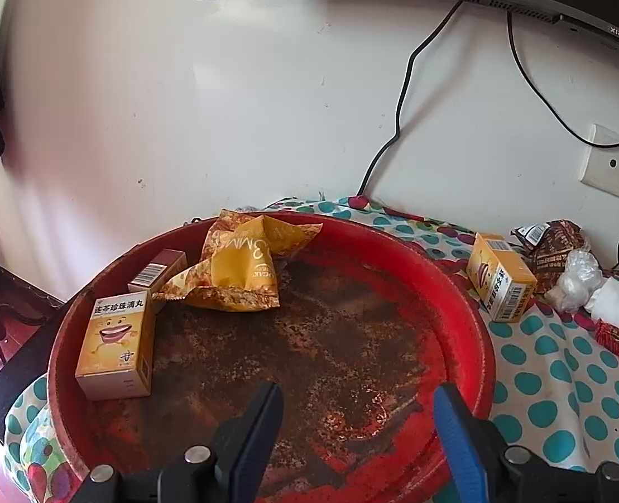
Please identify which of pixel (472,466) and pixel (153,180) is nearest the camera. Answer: Pixel (472,466).
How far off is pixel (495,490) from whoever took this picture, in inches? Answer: About 2.1 in.
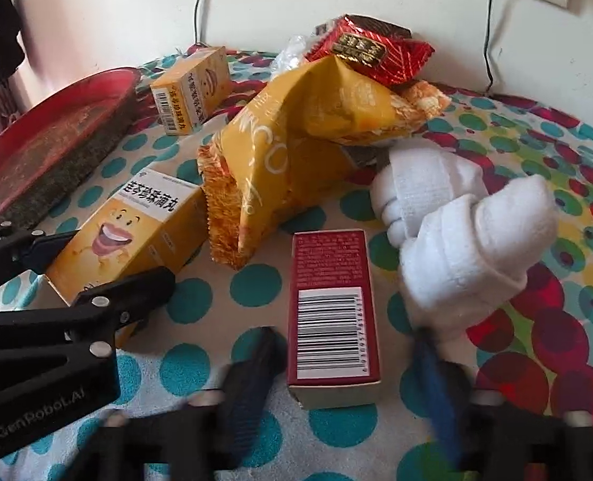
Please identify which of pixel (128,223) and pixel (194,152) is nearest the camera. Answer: Pixel (128,223).
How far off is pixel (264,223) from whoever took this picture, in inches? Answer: About 5.2 in.
